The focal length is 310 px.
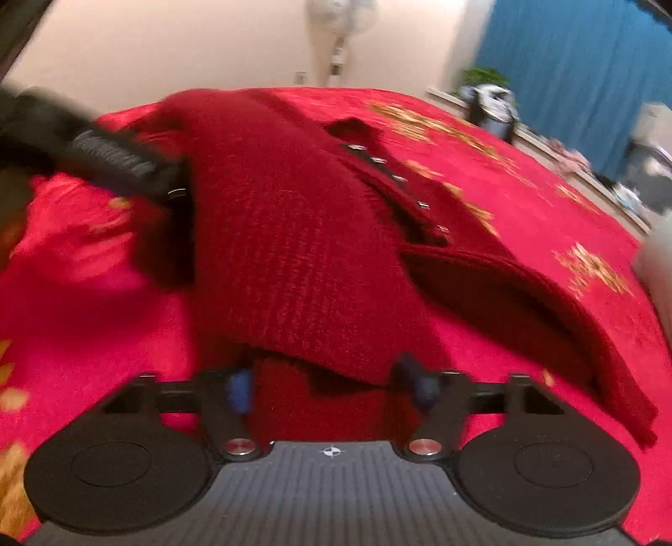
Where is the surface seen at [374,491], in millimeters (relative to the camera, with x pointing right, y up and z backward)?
(7, -36, -45)

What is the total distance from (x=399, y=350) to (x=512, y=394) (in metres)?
0.047

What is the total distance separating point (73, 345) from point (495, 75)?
2258mm

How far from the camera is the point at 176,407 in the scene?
7.8 cm

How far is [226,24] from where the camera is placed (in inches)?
42.34

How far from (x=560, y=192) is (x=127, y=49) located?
165.1 centimetres

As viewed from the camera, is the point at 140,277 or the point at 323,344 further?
the point at 140,277

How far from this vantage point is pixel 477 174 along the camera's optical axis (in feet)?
1.682

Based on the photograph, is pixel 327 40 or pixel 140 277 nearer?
pixel 140 277

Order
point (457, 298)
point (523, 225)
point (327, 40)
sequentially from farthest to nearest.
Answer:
point (327, 40), point (523, 225), point (457, 298)

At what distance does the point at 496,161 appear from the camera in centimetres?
66.1

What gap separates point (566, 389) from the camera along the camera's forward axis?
0.183m

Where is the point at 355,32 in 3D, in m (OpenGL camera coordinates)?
(0.134, 1.432, -1.388)

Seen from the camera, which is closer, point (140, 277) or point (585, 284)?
point (140, 277)

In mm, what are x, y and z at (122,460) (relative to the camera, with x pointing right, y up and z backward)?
(-41, -35, -44)

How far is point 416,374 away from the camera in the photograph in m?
0.096

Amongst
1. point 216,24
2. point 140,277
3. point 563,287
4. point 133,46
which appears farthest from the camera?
point 216,24

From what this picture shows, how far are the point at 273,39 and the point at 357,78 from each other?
0.590m

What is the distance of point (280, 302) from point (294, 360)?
0.063ft

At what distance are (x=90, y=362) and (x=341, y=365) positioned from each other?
0.426ft

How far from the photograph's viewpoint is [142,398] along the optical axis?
0.073 meters

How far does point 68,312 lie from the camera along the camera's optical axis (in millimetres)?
136

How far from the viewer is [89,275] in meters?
0.159
